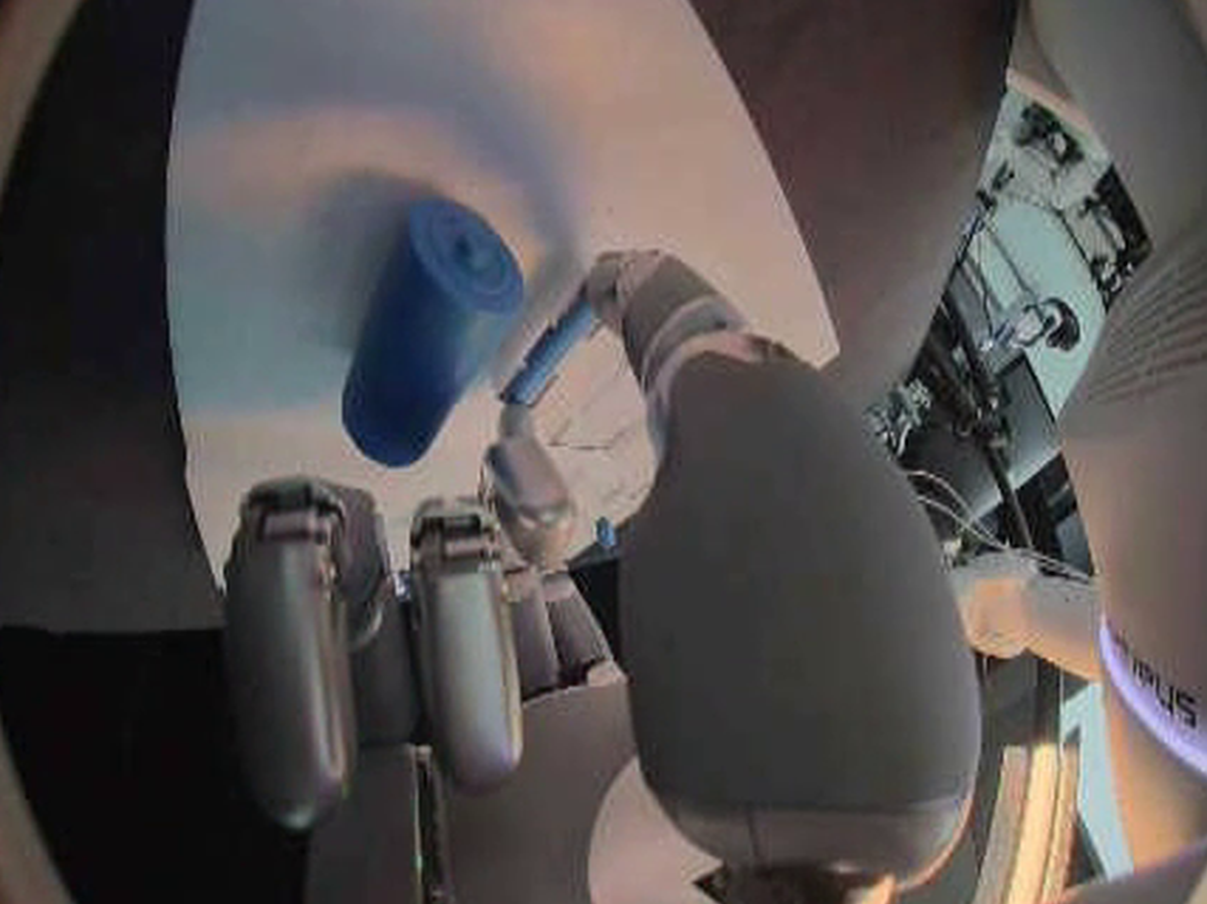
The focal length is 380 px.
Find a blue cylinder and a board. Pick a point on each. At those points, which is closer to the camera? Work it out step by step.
Blue cylinder: at (425, 334), depth ≈ 7.9 cm
Board: at (383, 97), depth ≈ 5.8 cm
Comparison: 5.8 < 7.9
Answer: board
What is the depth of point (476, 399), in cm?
14.8
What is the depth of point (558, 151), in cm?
8.9
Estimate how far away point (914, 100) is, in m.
0.11
